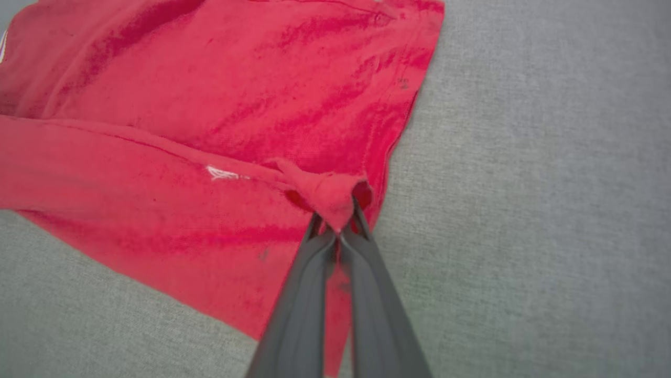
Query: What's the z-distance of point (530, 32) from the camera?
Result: About 17.2 cm.
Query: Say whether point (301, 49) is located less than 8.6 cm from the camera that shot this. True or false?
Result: False.
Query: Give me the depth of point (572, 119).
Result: About 14.5 cm.
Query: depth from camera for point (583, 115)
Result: About 14.6 cm.
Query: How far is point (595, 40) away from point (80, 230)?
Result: About 37.5 cm.
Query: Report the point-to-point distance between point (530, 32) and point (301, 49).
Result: About 16.2 cm.
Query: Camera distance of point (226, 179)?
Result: About 16.3 cm.
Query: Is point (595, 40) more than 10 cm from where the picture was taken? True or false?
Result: True.
